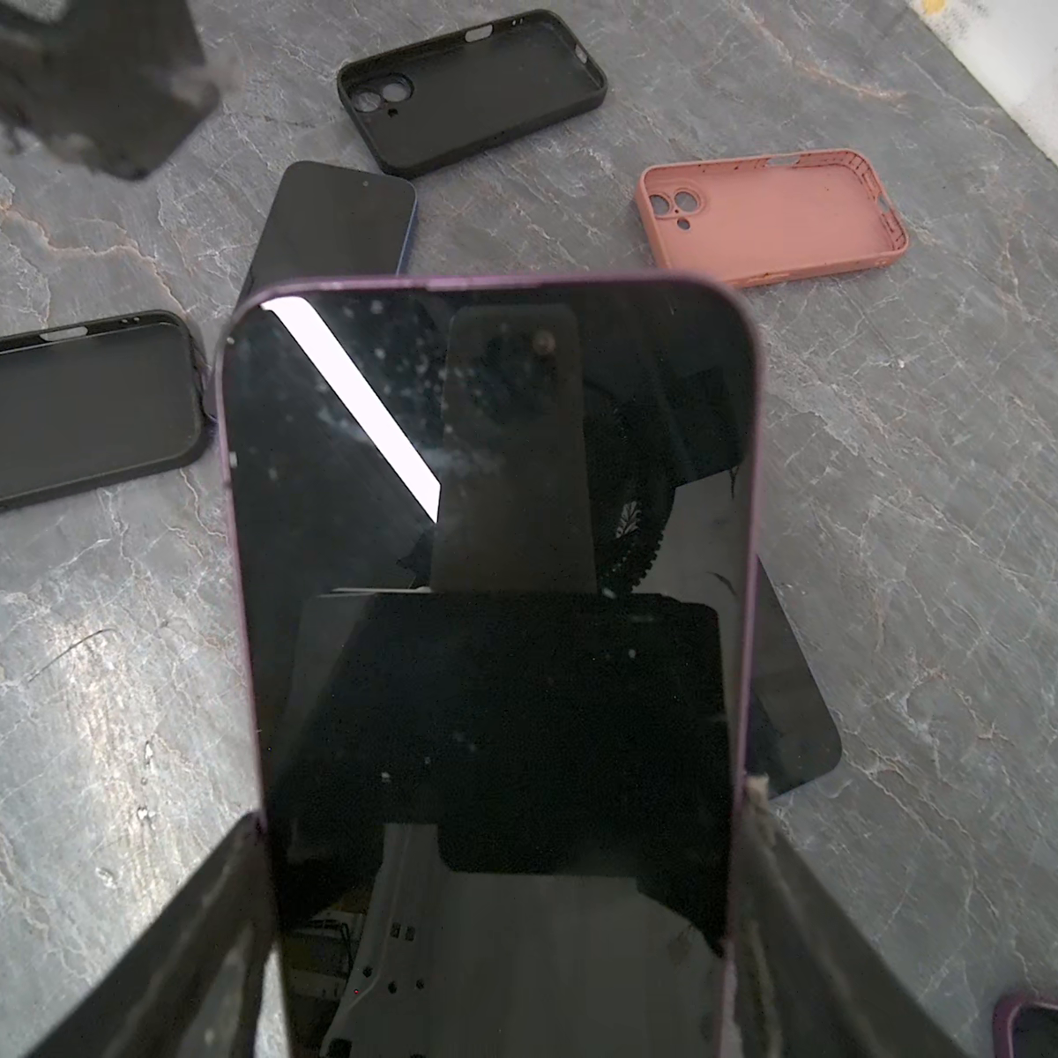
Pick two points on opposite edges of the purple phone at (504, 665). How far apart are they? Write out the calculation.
Physical size ≈ 6.8 cm
Edge pixels: (249, 663), (747, 667)
Size in pixels = √((747 - 249)² + (667 - 663)²) = 498 px
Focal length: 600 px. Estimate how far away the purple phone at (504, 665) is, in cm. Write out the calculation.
Depth = focal length · physical size / size in pixels = 600 · 6.8 / 498 = 8.2 cm
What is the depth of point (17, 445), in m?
0.255
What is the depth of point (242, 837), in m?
0.086
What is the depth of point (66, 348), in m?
0.273
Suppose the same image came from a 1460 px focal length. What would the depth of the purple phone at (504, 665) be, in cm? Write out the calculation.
Depth = focal length · physical size / size in pixels = 1460 · 6.8 / 498 = 19.9 cm
